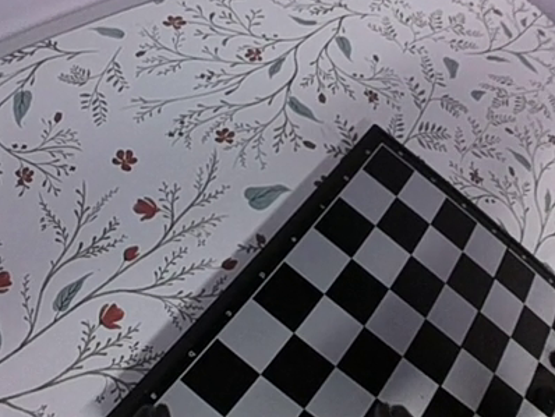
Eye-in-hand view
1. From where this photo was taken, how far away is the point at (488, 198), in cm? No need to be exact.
38 cm
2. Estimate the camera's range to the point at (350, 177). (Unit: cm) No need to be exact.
33 cm
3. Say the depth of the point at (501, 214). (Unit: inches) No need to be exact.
15 in
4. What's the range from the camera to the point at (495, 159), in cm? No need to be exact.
40 cm
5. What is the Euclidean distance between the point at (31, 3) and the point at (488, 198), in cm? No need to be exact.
42 cm
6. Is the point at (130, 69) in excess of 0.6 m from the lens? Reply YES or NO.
NO
